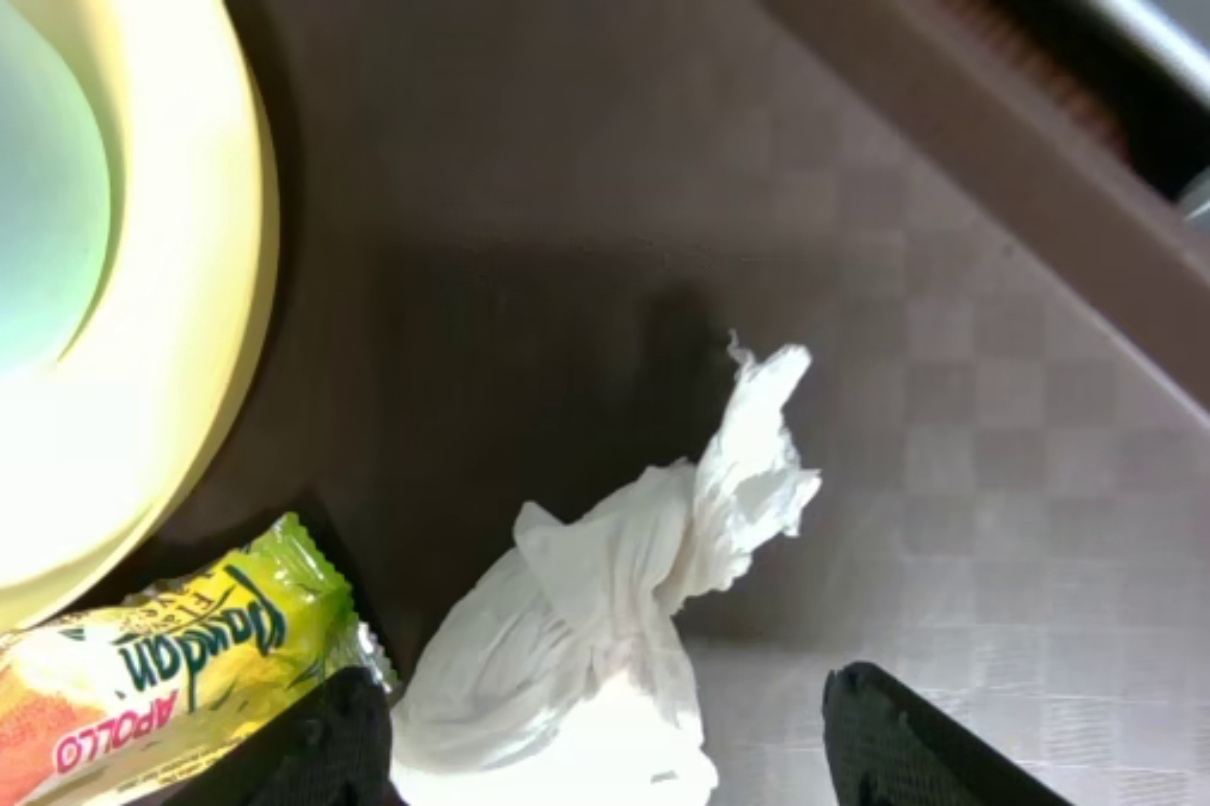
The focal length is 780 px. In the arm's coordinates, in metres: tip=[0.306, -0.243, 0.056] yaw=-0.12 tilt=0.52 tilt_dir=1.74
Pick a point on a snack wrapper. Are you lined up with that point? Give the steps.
Snack wrapper: pixel (92, 706)
Going straight down, the gripper lands at: (609, 672)
Gap right in the image ≈ -0.124 m
Gap up in the image ≈ -0.026 m
Image right, in the arm's axes = (cos(yaw), sin(yaw)) = (cos(-0.12), sin(-0.12)) = (0.993, -0.120)
Image up, in the arm's axes = (-sin(yaw), cos(yaw)) = (0.120, 0.993)
Move = gap right × image right + gap up × image up = -0.124 × (0.993, -0.120) + (-0.026) × (0.120, 0.993) = (-0.126, -0.011) m
Goal = tip + move = (0.306, -0.243) + (-0.126, -0.011) = (0.180, -0.254) m
Distance to move = √((-0.126)² + (-0.011)²) = 0.126 m
Lined up (within 0.02 m)? 0.126 ≥ 0.02, so no
